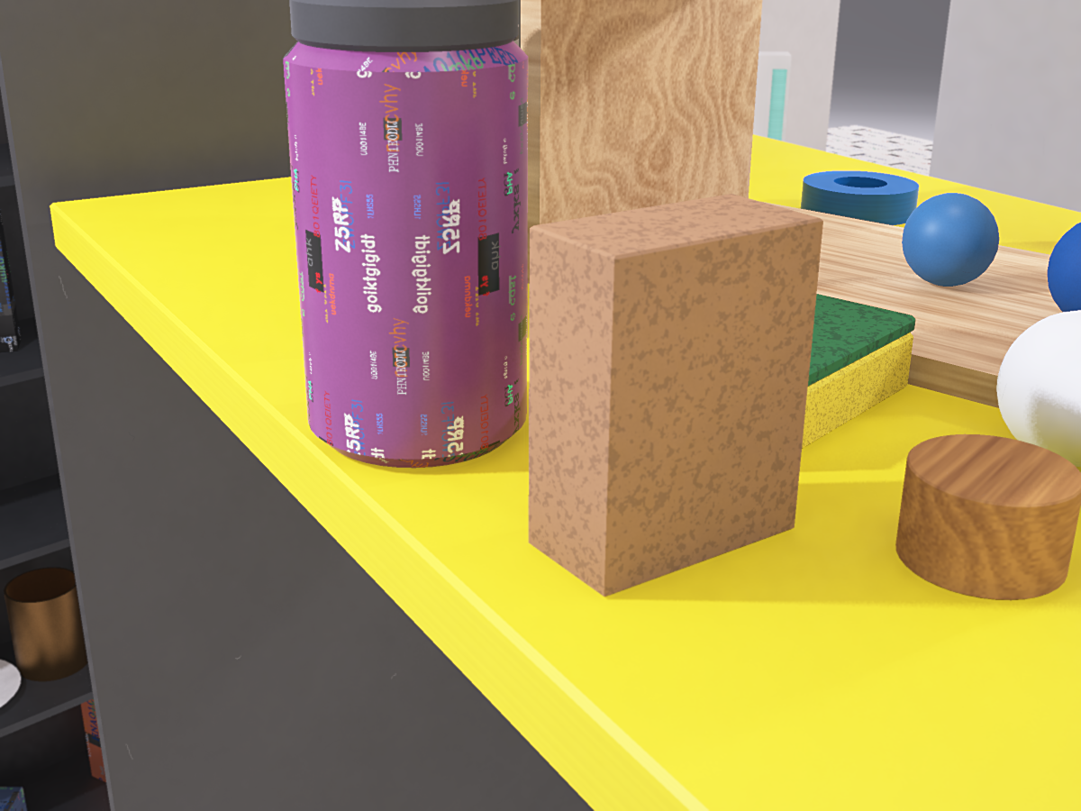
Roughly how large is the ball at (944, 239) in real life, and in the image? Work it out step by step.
Actual size ≈ 4.2 cm
Opposite edges: (902, 239), (998, 239)
Apparent size = 998 - 902 = 96 px
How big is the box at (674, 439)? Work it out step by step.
Actual size ≈ 10.5 cm
Opposite edges: (673, 571), (676, 202)
Apparent size = sqrt((676 - 673)^2 + (571 - 202)^2) = 369 px
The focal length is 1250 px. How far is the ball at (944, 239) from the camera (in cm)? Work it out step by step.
Depth = focal length * actual size / apparent size = 1250 * 4.2 / 96 = 54.7 cm
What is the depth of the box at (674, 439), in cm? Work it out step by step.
Depth = focal length * actual size / apparent size = 1250 * 10.5 / 369 = 35.6 cm
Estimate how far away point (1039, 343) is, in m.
0.414
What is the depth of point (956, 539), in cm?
34.6
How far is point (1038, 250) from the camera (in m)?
0.694
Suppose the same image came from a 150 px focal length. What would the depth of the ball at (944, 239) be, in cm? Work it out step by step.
Depth = focal length * actual size / apparent size = 150 * 4.2 / 96 = 6.6 cm
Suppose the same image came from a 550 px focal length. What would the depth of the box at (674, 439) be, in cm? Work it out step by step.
Depth = focal length * actual size / apparent size = 550 * 10.5 / 369 = 15.7 cm
